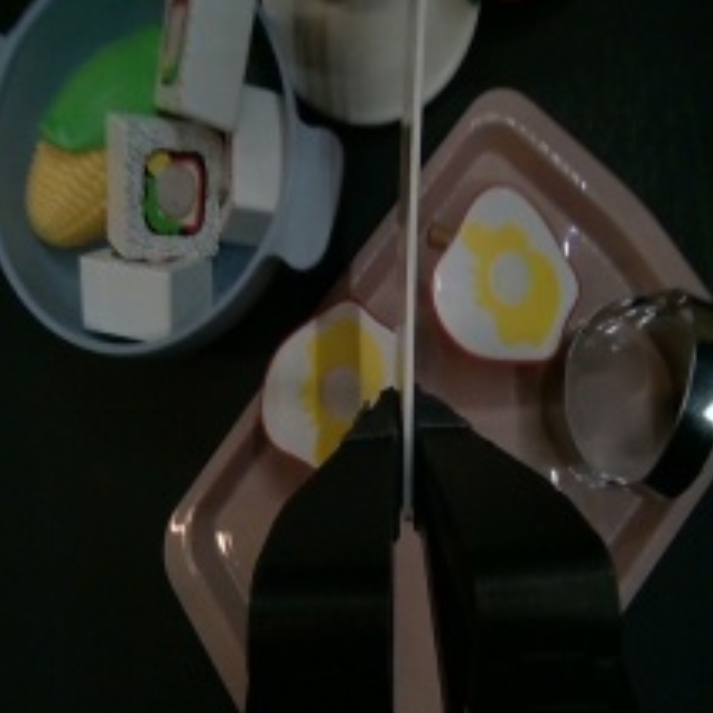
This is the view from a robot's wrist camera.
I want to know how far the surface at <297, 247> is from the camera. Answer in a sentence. The image puts the surface at <297, 247> at a depth of 197 millimetres.
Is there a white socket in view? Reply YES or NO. NO
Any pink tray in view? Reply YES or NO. YES
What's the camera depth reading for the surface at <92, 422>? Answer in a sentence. The distance between the lens and the surface at <92, 422> is 254 millimetres.
